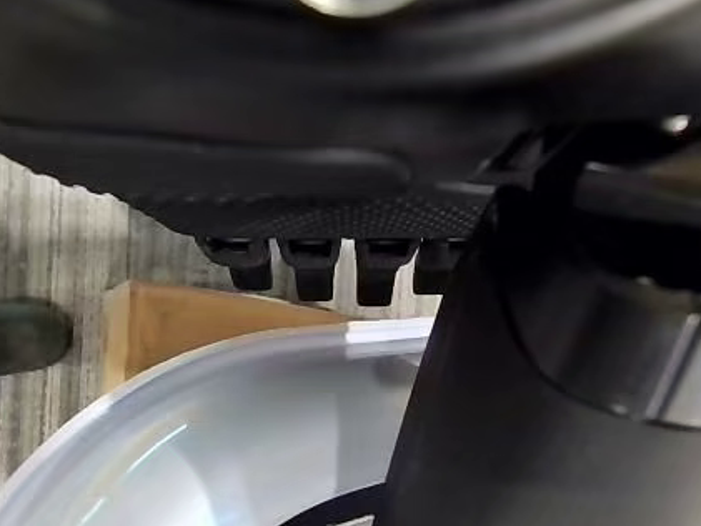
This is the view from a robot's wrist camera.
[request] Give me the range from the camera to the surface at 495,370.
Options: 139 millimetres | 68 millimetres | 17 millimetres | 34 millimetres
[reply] 68 millimetres
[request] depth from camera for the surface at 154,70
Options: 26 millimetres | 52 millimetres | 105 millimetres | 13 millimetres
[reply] 52 millimetres
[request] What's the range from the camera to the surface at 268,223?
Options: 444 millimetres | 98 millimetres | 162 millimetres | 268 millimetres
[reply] 98 millimetres
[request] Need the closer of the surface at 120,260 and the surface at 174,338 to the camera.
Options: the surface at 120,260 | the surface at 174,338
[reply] the surface at 174,338
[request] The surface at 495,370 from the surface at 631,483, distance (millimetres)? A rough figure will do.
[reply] 23 millimetres
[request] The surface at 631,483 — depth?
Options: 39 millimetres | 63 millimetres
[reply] 63 millimetres
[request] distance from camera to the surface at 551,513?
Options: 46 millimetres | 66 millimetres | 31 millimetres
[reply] 66 millimetres
